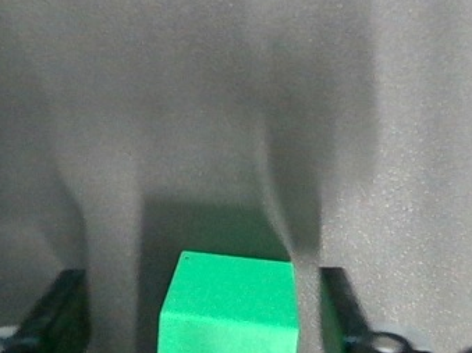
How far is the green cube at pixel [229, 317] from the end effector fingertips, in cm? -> About 4.0 cm
